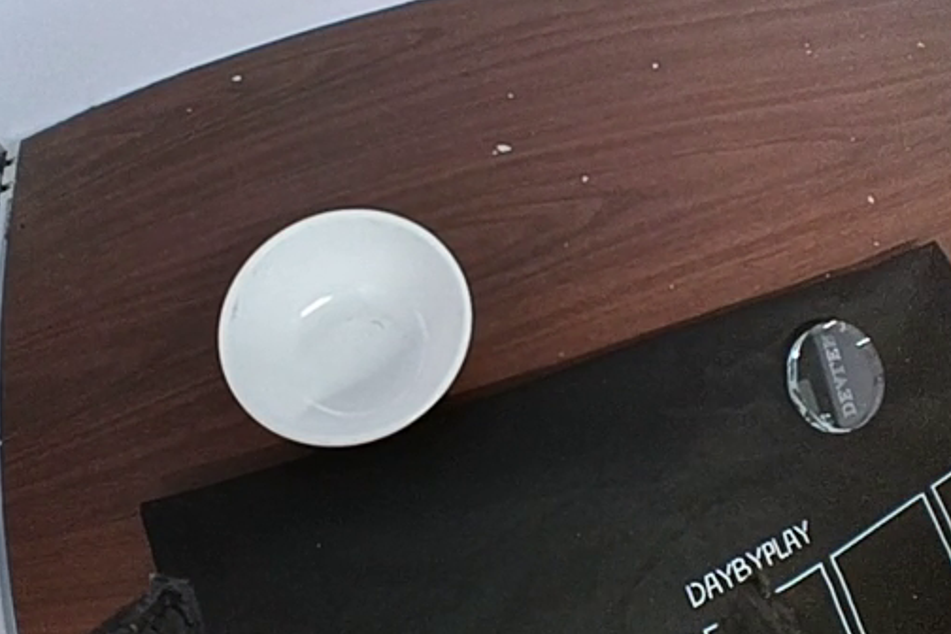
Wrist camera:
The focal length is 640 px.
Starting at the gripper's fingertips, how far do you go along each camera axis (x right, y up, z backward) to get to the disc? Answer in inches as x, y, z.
(8.0, 0.5, -8.1)
